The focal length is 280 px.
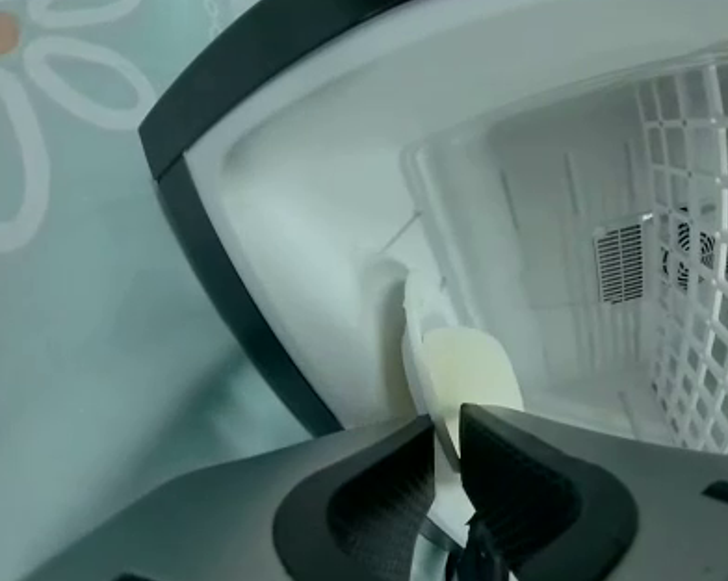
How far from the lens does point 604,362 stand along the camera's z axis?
0.828ft

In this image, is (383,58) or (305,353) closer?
(383,58)

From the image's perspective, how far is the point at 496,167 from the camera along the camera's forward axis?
20.8 centimetres

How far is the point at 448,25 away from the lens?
0.039 metres

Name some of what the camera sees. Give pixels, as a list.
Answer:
- white wire rack (725, 240)
- plate (463, 366)

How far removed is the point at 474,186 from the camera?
0.223 m

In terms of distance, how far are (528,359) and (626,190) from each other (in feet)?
0.715

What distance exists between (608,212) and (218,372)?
0.999 feet

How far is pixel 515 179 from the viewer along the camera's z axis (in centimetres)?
20.6

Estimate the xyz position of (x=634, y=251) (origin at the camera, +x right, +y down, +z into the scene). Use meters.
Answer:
(0.255, -0.035, 0.186)

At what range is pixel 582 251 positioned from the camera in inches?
8.26

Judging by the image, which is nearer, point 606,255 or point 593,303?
point 606,255

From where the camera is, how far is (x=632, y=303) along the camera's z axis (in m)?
0.208

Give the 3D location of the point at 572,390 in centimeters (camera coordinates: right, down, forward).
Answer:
(25.7, 13.7, 28.3)

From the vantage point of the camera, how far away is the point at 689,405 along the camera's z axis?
5.14 inches

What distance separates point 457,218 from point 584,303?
16.5 centimetres

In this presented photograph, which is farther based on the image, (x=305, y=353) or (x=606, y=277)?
(x=606, y=277)

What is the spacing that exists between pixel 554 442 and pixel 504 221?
0.697 ft
